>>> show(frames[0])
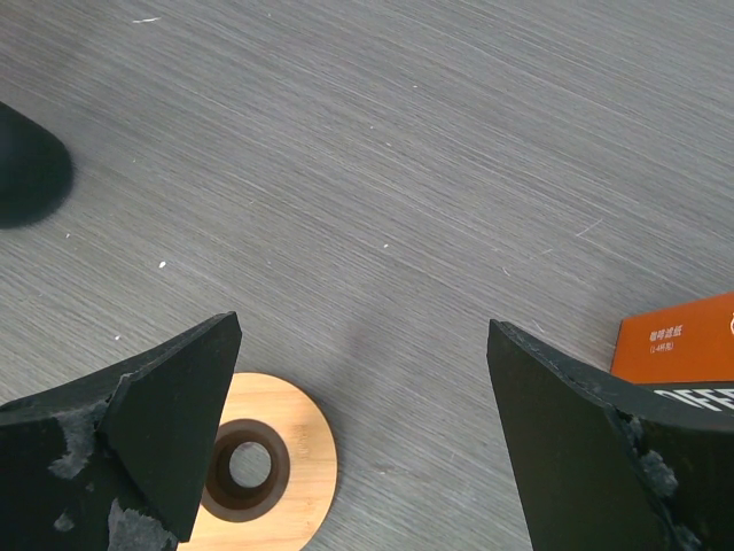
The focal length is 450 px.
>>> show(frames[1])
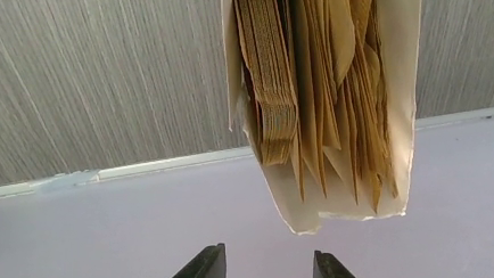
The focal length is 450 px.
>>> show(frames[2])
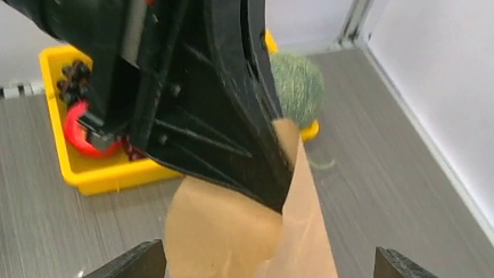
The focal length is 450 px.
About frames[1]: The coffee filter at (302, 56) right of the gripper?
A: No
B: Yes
B
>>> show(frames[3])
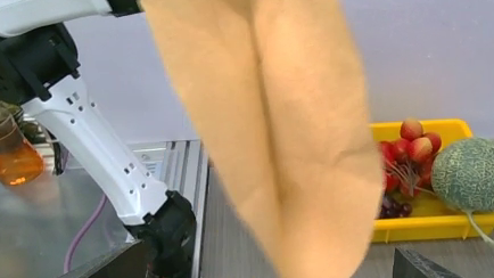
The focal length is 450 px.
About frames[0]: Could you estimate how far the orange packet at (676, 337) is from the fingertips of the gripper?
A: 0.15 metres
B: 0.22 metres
B
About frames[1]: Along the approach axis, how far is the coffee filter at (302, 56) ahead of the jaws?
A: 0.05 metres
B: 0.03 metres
A
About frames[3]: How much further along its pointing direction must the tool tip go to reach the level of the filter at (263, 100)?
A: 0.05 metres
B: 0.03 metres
A
